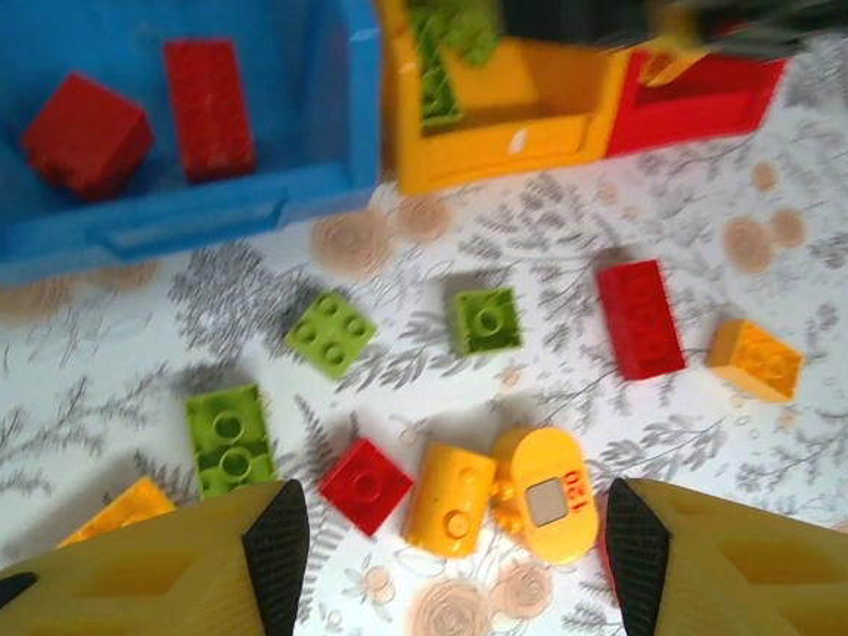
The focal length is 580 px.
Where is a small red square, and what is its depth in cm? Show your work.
Position in the image: (365, 484)
Endpoints: (337, 462), (393, 510)
Size in pixels = √((393 − 337)² + (510 − 462)²) = 74 px
Actual size ≈ 3.3 cm
Distance = focal length × actual size / size in pixels = 580 × 3.3 / 74 = 25.9 cm
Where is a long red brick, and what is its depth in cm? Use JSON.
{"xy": [640, 318], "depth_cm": 31.8}
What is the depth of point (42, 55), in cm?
26.6
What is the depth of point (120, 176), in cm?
25.5
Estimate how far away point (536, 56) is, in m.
0.335
